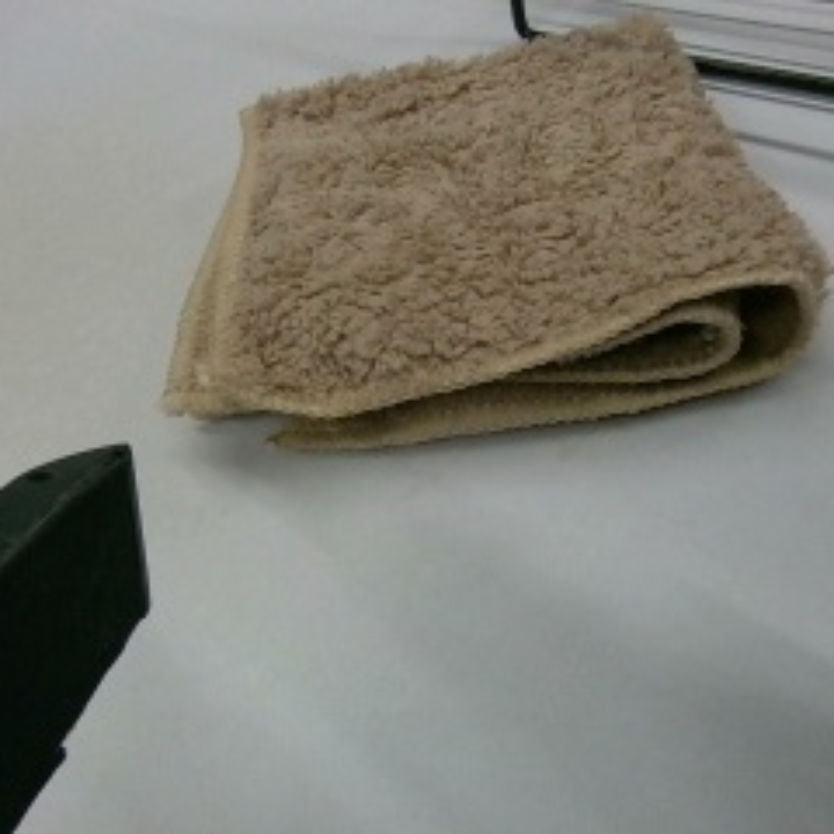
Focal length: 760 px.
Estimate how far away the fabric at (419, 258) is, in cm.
17.1
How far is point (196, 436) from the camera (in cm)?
17.9
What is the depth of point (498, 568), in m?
0.143
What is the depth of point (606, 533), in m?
0.143
